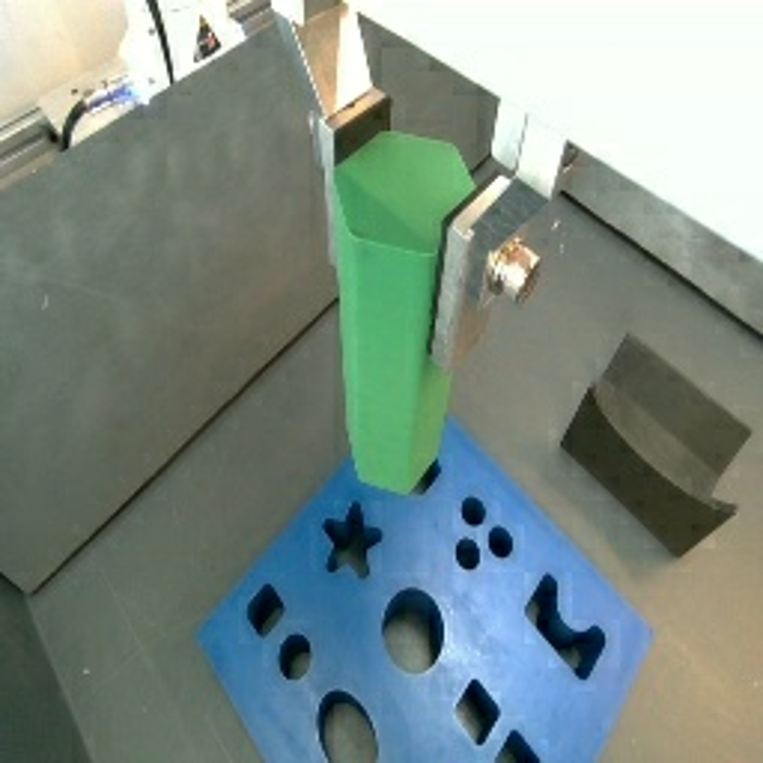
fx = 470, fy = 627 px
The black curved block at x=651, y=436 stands 6.5 cm high.
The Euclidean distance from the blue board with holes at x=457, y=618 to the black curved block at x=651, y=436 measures 25.3 cm.
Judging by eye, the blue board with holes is 32.9 cm from the camera.
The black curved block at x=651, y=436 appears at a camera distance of 44.4 cm.
